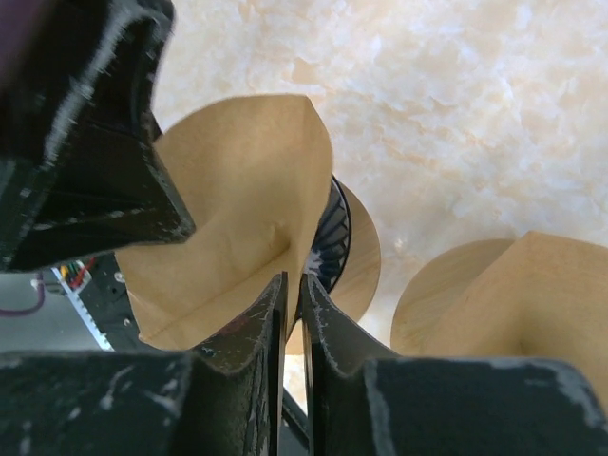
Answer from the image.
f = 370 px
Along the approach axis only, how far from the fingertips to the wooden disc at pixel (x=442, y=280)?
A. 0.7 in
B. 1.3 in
B.
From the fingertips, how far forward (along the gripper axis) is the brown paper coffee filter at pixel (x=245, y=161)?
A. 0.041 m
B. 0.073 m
B.
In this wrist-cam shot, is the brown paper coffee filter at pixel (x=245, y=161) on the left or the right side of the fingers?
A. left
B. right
A.
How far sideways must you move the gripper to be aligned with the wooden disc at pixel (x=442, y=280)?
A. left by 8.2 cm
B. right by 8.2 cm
B.
